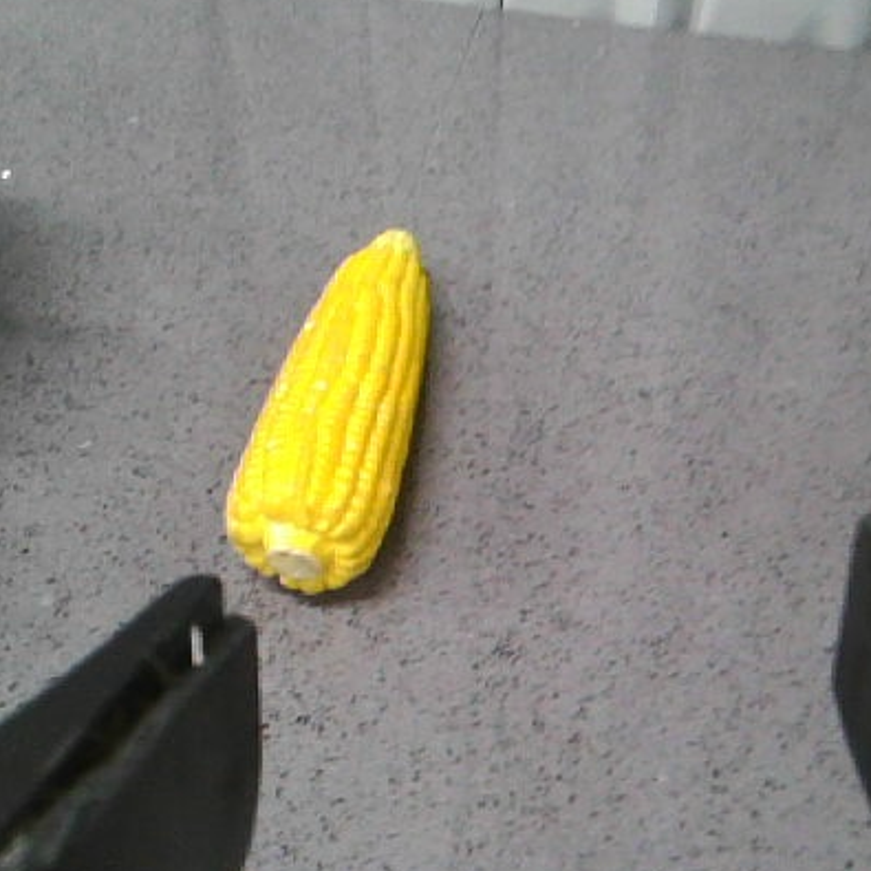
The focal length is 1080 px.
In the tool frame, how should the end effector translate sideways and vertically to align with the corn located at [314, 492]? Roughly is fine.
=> left: 7 cm, down: 9 cm
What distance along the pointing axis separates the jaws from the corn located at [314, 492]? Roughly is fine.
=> 20 cm
